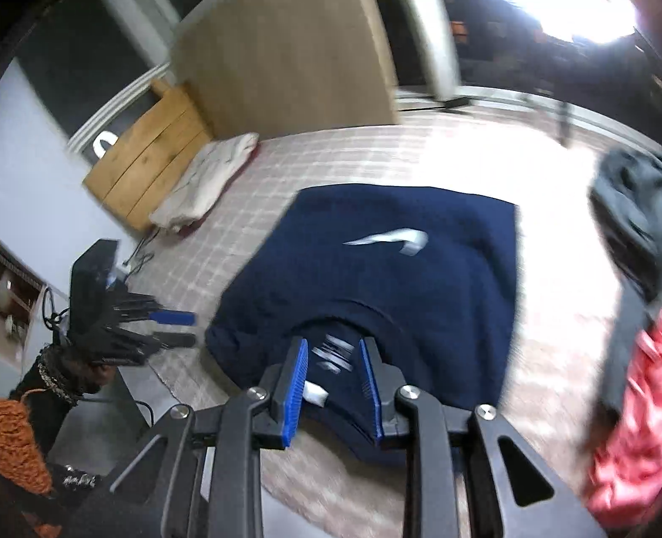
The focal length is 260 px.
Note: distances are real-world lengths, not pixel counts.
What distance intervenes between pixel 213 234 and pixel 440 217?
0.359 m

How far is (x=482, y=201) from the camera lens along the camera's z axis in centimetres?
22.9

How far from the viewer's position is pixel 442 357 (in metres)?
0.174

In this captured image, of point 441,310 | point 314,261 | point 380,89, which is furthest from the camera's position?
point 380,89

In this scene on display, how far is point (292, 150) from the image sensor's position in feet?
1.565

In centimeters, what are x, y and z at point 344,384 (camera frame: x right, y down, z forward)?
(1.0, 9.1, 19.0)

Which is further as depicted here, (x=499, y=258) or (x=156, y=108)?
(x=156, y=108)

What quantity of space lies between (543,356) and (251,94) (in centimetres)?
69.2

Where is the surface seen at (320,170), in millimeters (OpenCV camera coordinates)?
(-17, -159, 397)

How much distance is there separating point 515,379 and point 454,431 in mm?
145

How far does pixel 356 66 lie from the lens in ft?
1.176

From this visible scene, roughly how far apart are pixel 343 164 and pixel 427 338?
298mm

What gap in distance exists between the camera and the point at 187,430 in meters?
0.055

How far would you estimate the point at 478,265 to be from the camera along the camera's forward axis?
0.199 meters

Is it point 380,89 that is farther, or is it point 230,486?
point 380,89

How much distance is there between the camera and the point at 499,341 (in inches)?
6.50

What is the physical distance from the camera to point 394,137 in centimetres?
38.2
